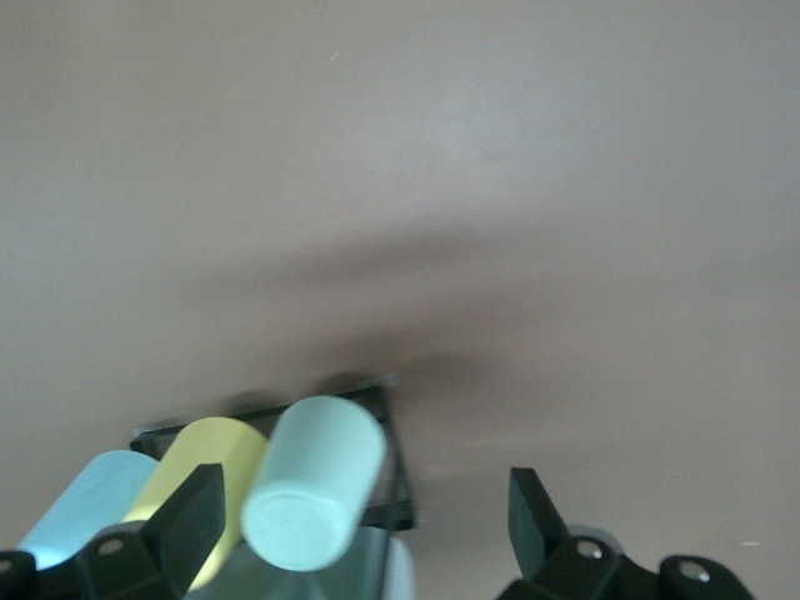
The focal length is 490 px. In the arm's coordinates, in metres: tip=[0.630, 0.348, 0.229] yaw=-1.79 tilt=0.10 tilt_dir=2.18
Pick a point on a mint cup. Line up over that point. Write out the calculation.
Mint cup: at (318, 474)
Spot straight below the gripper: (405, 321)
Gap right in the picture ≈ -0.040 m
Gap up in the picture ≈ -0.050 m
Picture right, in the arm's axes = (cos(yaw), sin(yaw)) = (cos(-1.79), sin(-1.79)) = (-0.217, -0.976)
Picture up, in the arm's axes = (-sin(yaw), cos(yaw)) = (0.976, -0.217)
Move = gap right × picture right + gap up × picture up = -0.040 × (-0.217, -0.976) + (-0.050) × (0.976, -0.217) = (-0.040, 0.050) m
Goal = tip + move = (0.630, 0.348) + (-0.040, 0.050) = (0.590, 0.398) m
Distance to move = √((-0.040)² + 0.050²) = 0.064 m
Lined up already (within 0.02 m)? 0.064 ≥ 0.02, so no
